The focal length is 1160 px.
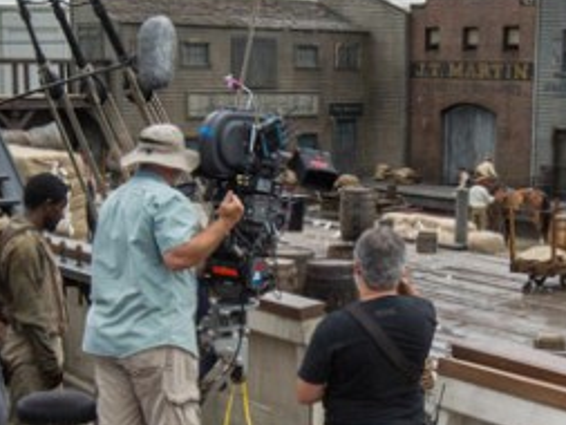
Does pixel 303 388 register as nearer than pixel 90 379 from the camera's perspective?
Yes

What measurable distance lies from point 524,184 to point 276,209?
3287cm

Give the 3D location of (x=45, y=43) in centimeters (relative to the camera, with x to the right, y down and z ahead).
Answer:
(-863, -615, 4386)

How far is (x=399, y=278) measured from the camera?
4.12m

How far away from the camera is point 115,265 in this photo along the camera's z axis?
14.5ft

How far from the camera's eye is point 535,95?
119ft

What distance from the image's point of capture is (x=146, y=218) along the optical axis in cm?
434

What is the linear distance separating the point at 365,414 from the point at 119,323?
0.99 meters

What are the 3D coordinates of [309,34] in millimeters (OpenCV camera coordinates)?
(957, -6141, 40641)

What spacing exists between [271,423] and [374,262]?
2.50 m

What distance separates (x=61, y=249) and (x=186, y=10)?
29715mm

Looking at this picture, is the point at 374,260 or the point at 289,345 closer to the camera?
the point at 374,260

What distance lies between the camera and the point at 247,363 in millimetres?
6555

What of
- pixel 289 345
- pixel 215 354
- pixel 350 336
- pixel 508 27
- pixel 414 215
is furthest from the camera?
pixel 508 27

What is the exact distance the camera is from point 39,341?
5846 millimetres

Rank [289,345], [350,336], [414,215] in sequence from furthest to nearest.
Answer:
[414,215] > [289,345] > [350,336]

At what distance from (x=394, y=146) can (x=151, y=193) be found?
37.4 meters

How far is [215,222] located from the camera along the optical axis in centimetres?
433

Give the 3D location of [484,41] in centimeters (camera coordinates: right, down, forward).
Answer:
(657, -558, 3776)

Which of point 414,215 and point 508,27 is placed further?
point 508,27

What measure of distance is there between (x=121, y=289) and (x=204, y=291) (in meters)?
0.70

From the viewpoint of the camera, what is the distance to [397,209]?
27.7 metres

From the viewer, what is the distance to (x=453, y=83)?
128 feet
